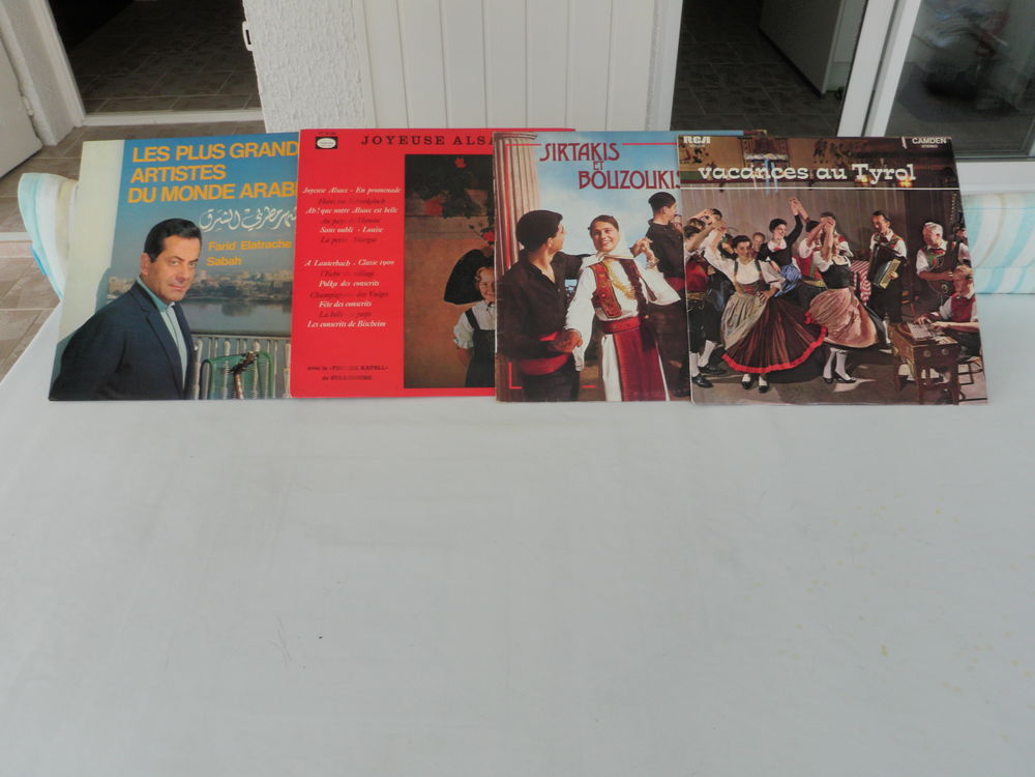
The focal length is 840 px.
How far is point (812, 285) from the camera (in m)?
0.92
